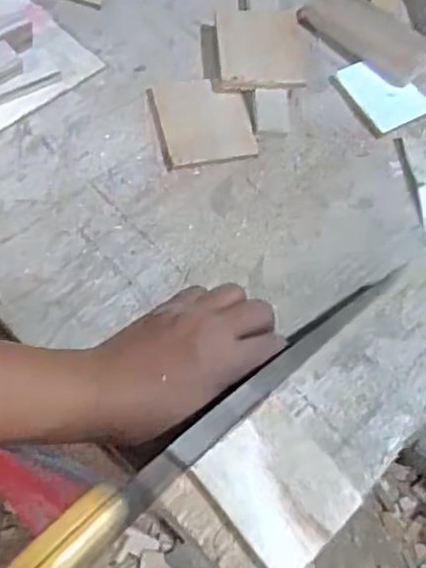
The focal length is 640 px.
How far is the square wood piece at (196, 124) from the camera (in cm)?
52.0
